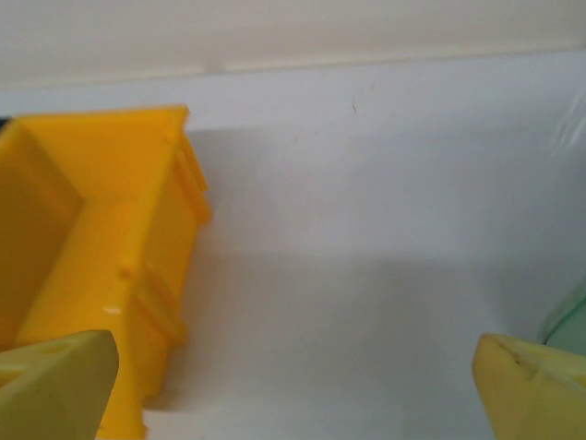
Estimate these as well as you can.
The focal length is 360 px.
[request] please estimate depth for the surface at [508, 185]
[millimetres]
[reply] That's 265 mm.
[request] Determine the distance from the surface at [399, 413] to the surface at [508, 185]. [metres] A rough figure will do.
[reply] Looks like 0.18 m.
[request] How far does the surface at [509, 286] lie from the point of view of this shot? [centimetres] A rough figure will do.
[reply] Approximately 22 cm.
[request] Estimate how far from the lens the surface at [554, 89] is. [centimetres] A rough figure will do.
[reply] 33 cm.
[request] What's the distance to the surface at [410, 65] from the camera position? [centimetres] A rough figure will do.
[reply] Somewhere near 38 cm.
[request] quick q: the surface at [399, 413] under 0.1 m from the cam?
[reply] no
